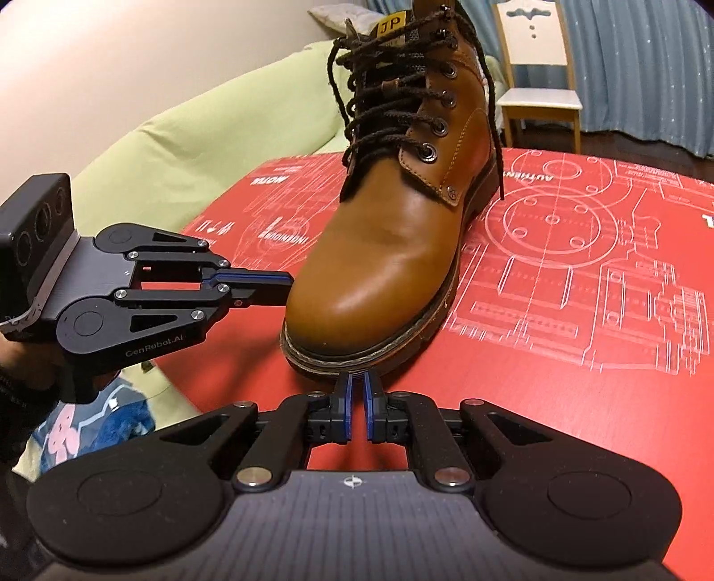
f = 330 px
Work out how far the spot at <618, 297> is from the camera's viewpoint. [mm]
~162 mm.
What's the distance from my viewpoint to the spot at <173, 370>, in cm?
~27.6 cm.
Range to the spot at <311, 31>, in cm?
~149.7 cm.
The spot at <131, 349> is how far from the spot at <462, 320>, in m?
~0.194 m.
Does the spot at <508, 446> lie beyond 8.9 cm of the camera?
No.
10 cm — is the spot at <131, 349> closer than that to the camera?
No.
